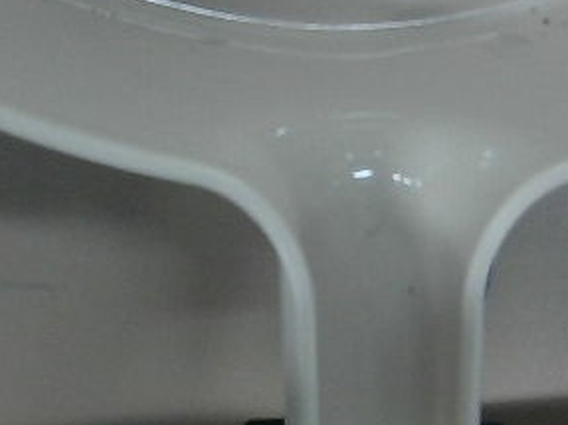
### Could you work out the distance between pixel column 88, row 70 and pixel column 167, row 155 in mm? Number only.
27

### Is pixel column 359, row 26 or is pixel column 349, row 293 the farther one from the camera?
pixel column 359, row 26

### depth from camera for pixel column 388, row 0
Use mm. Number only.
190

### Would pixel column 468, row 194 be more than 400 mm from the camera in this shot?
nope

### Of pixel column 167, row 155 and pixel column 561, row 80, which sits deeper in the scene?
pixel column 561, row 80

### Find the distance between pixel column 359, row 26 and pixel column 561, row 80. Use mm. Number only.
46

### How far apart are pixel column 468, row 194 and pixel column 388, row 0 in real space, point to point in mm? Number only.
60

